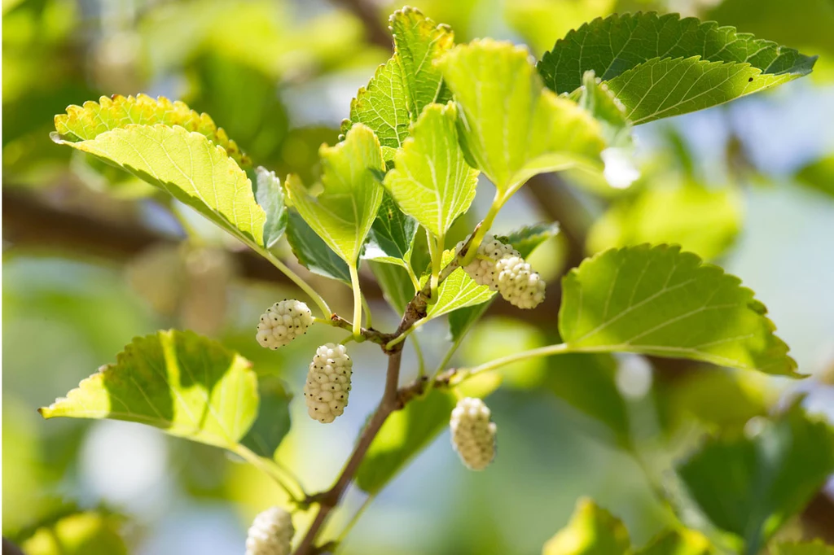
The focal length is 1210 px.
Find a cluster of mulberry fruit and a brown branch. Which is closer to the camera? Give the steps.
Cluster of mulberry fruit: at (506, 273), depth ≈ 29.1 cm
Brown branch: at (357, 453), depth ≈ 34.1 cm
Compare the depths: 29.1 < 34.1
Closer: cluster of mulberry fruit
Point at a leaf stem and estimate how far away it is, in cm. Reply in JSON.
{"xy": [356, 300], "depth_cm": 31.4}
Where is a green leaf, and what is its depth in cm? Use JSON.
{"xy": [663, 42], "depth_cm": 30.9}
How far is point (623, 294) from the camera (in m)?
0.342
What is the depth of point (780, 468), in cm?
45.0
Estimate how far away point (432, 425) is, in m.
0.399
